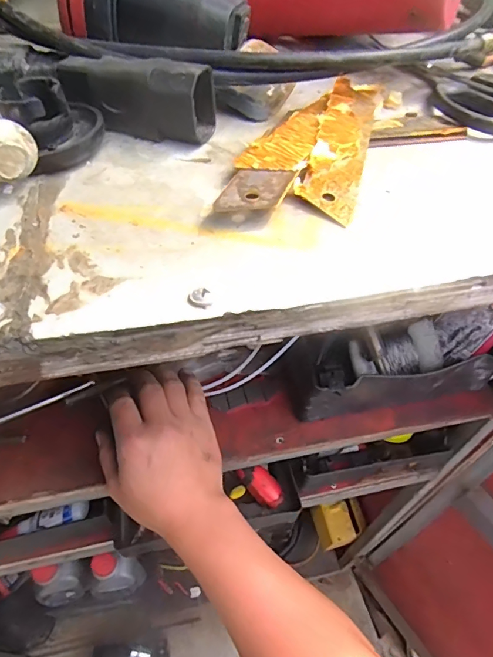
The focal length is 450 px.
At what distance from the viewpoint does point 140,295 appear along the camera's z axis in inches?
5.61

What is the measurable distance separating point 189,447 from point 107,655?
86.7 cm

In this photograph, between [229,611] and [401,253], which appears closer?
[401,253]

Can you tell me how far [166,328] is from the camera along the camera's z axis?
0.445 feet

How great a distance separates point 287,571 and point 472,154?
29.6 centimetres

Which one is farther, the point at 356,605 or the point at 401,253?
the point at 356,605

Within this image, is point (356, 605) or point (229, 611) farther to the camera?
point (356, 605)

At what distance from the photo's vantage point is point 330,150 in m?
0.190

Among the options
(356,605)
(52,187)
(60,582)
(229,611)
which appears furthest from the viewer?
(356,605)

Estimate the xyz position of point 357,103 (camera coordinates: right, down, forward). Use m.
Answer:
(0.054, -0.110, 0.218)

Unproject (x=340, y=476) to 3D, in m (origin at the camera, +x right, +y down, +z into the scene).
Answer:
(0.115, 0.181, 0.548)

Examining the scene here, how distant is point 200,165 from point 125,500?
0.938 feet

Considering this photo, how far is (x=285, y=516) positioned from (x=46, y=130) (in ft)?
1.504

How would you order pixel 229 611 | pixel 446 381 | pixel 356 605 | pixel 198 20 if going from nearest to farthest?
1. pixel 198 20
2. pixel 229 611
3. pixel 446 381
4. pixel 356 605

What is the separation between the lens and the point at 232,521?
1.171 ft

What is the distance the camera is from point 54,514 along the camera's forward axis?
1.681 feet

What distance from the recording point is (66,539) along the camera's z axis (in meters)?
0.541

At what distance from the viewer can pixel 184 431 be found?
0.387 m

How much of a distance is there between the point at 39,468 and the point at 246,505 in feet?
0.814

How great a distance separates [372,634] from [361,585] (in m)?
0.104

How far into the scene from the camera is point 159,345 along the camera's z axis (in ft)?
0.460

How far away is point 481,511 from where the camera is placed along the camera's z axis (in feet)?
2.050

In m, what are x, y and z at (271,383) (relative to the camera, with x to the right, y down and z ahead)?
(0.026, 0.058, 0.466)
